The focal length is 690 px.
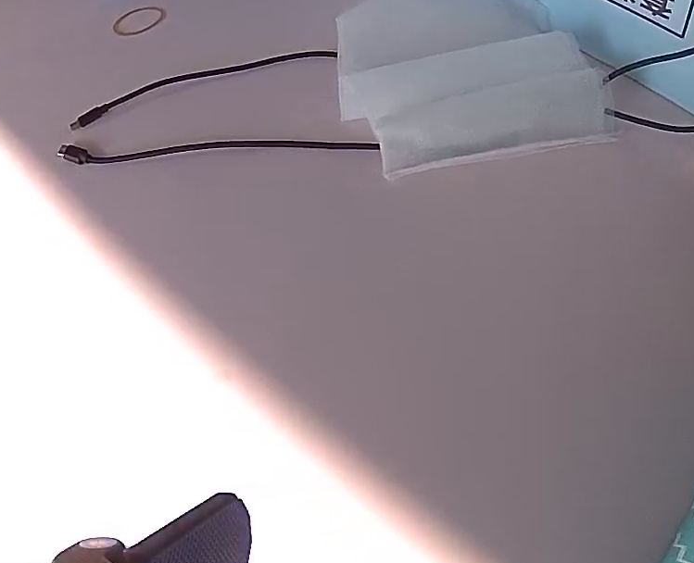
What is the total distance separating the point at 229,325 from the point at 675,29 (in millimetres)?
324

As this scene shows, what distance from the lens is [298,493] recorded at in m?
0.283

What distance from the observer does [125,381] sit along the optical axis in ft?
1.059

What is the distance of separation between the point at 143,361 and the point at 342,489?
0.119 metres

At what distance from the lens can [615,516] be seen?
0.857 ft

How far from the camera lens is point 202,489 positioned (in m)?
0.287

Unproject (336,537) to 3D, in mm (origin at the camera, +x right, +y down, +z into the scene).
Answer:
(-6, 103, 269)

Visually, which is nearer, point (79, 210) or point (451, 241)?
point (451, 241)

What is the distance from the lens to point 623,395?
29.5cm

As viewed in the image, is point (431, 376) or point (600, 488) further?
point (431, 376)

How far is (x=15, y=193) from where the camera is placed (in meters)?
0.415

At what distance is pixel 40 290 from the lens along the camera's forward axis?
364mm

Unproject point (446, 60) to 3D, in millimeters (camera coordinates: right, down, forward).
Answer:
(57, -136, 407)

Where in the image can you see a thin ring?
[139,19]

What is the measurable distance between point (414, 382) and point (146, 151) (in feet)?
0.748

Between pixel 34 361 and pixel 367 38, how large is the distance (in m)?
0.282

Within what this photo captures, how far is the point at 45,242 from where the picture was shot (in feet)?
1.264

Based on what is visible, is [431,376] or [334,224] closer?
[431,376]
